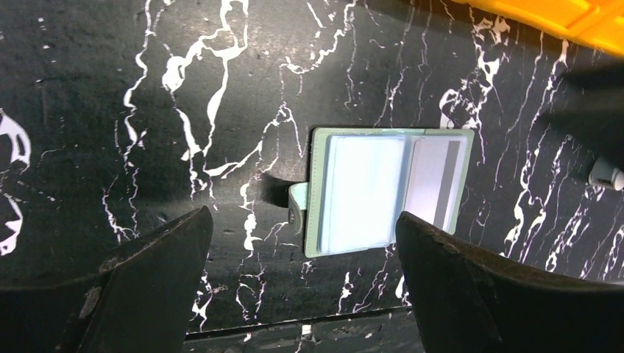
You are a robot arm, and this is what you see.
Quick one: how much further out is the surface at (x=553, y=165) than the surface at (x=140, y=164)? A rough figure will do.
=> 17 cm.
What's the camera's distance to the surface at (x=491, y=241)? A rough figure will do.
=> 35 cm.
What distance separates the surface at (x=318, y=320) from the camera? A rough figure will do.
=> 29 cm.
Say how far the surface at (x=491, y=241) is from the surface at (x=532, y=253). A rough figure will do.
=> 9 cm.
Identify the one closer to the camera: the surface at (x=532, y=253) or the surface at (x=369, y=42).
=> The surface at (x=369, y=42).
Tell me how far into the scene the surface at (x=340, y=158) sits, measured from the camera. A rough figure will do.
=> 24 cm.
